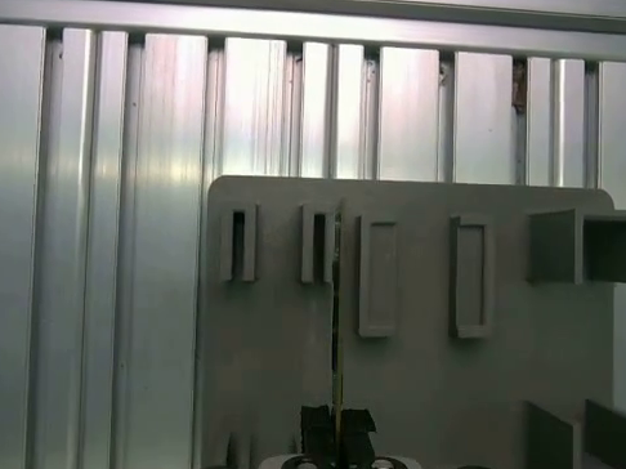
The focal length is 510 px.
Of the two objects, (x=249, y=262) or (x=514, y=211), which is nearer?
(x=249, y=262)

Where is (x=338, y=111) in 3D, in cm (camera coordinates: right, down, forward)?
(1.3, -6.3, 26.1)

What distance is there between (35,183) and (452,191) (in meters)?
0.21

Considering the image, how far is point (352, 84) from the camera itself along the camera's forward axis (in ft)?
0.86

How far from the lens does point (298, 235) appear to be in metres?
0.25

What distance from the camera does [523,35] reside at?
0.889 feet

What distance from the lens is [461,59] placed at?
0.27m

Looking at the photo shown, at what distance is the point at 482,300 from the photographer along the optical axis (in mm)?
246

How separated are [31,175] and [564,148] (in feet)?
0.89

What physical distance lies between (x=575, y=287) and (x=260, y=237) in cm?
16.1

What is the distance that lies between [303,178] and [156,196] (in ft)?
0.24

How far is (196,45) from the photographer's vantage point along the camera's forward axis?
25.6 centimetres

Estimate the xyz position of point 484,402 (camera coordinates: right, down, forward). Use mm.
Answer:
(85, 83, 254)

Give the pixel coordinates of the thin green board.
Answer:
(335, 317)

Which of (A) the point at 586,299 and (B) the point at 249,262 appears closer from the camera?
(B) the point at 249,262

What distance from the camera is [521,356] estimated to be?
25.7 centimetres

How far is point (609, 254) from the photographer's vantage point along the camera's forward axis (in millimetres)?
246
